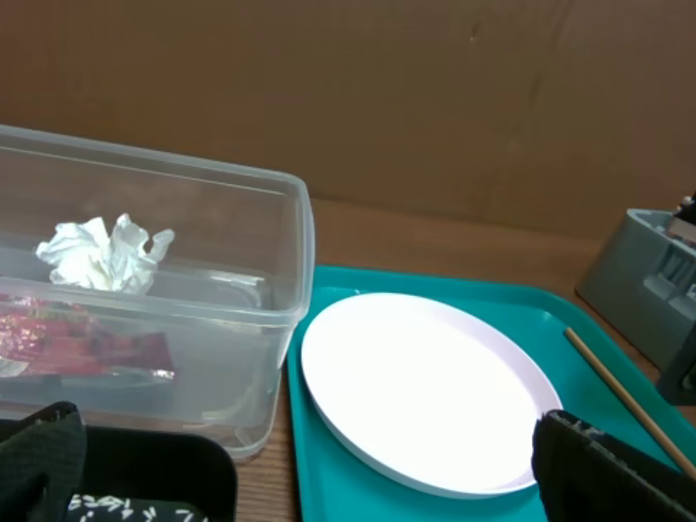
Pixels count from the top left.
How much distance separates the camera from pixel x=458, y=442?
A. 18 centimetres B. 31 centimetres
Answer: B
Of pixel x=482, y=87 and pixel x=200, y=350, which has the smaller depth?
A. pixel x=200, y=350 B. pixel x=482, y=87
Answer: A
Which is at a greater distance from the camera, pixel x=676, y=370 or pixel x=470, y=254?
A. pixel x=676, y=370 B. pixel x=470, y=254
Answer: B
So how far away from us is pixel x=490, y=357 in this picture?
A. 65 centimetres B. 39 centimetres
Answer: B
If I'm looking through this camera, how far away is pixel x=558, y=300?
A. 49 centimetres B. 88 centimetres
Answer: A
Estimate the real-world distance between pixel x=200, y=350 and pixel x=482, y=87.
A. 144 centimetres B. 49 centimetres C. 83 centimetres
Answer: B
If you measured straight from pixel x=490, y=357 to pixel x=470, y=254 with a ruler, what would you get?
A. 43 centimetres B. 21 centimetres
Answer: B
